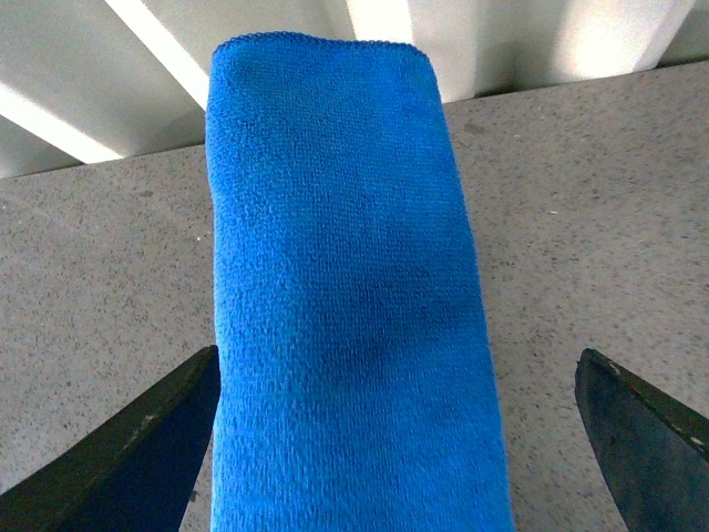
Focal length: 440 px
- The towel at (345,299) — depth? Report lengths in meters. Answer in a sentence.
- The distance from the camera to the towel at (345,299) is 0.162 meters.
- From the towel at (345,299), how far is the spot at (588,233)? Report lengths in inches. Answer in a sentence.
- The towel at (345,299) and the spot at (588,233) sit about 8.4 inches from each other.
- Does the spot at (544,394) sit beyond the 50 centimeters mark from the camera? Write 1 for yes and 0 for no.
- 0
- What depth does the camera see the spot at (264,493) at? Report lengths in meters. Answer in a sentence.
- The camera is separated from the spot at (264,493) by 0.143 meters.
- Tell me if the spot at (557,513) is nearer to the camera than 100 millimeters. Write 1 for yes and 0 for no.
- 0
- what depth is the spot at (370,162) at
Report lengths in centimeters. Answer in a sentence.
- The spot at (370,162) lies at roughly 18.6 centimeters from the camera.
